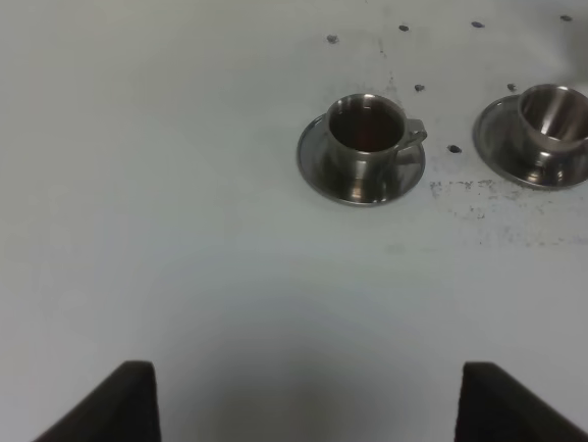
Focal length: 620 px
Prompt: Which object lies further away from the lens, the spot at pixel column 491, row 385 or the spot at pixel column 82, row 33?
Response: spot at pixel column 82, row 33

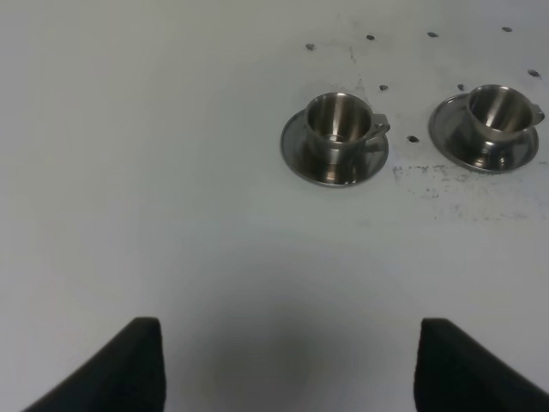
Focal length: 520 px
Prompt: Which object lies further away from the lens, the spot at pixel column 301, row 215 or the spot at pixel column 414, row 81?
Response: spot at pixel column 414, row 81

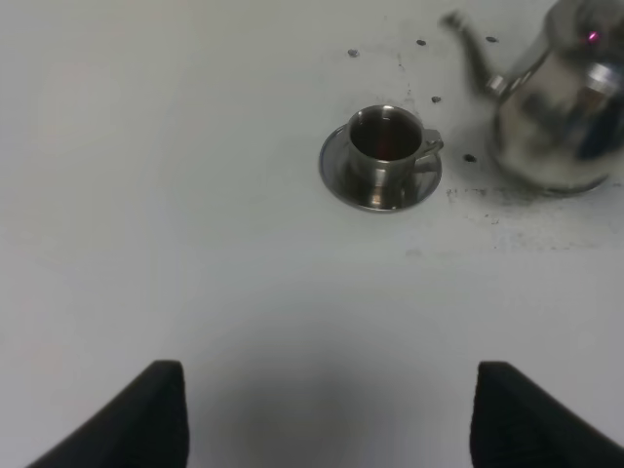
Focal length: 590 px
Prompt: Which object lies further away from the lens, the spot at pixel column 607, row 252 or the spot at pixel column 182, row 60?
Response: spot at pixel column 182, row 60

